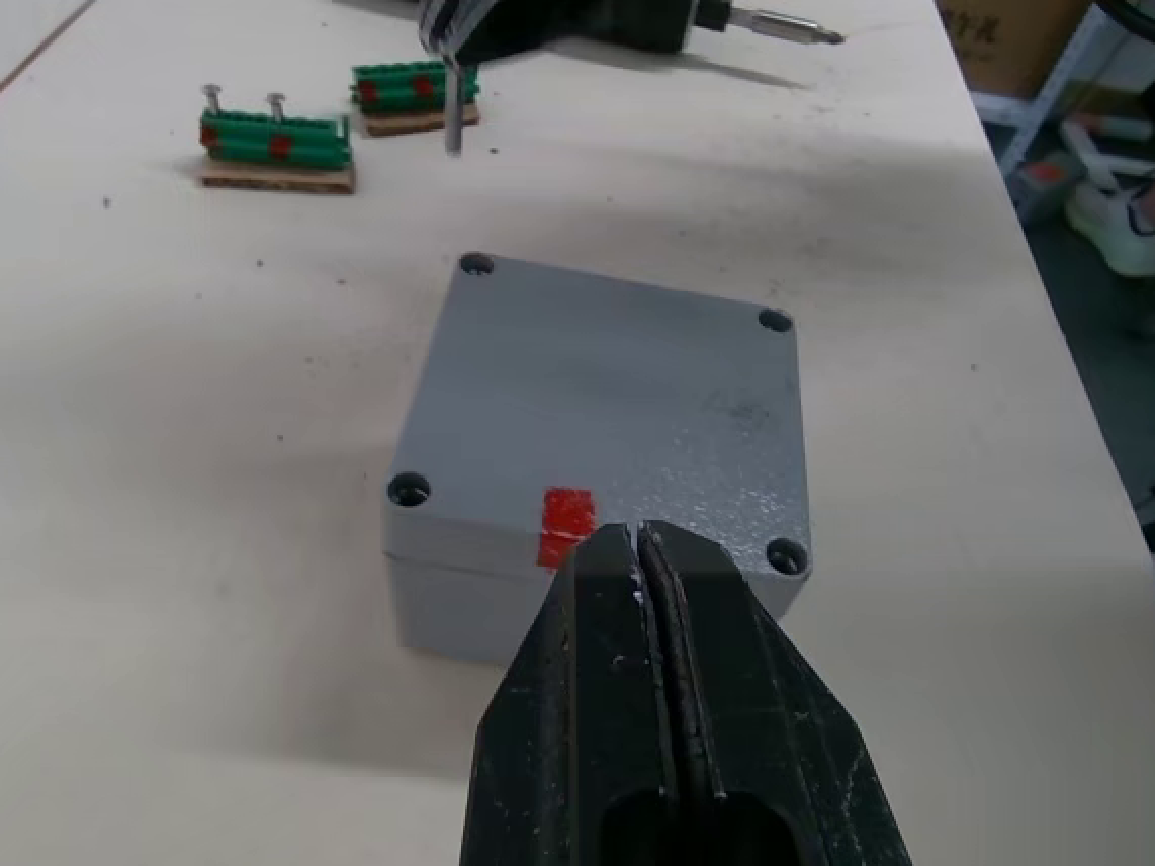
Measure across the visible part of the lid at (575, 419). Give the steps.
Physical size ~ 7.6 cm
Opposite edges: (411, 407), (802, 436)
Apparent size = sqrt((802 - 411)**2 + (436 - 407)**2) = 392 px
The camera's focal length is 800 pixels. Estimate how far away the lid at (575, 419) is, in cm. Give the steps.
Depth = focal length * physical size / apparent size = 800 * 7.6 / 392 = 15.5 cm
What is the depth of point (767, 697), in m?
0.065
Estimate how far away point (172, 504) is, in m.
0.188
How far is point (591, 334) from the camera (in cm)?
16.6
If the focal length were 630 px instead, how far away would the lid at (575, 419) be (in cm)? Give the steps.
Depth = focal length * physical size / apparent size = 630 * 7.6 / 392 = 12.2 cm
